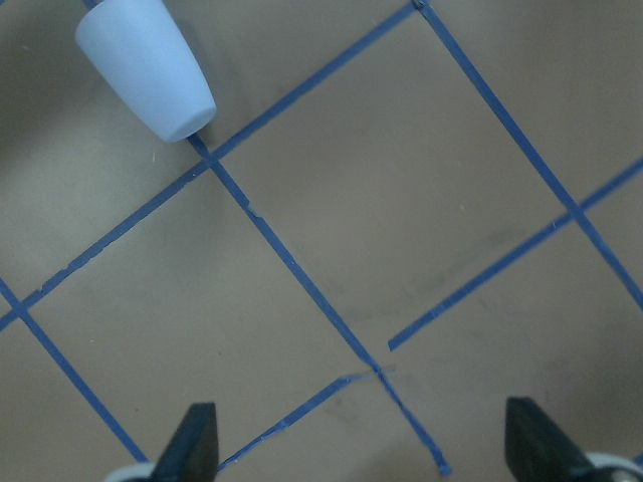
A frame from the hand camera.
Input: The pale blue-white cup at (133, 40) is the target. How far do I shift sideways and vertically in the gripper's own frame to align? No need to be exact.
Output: 16 cm left; 19 cm up.
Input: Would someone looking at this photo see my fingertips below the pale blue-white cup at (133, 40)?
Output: Yes.
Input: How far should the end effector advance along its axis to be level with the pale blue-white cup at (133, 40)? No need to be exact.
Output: 22 cm.
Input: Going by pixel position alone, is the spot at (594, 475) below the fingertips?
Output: Yes.
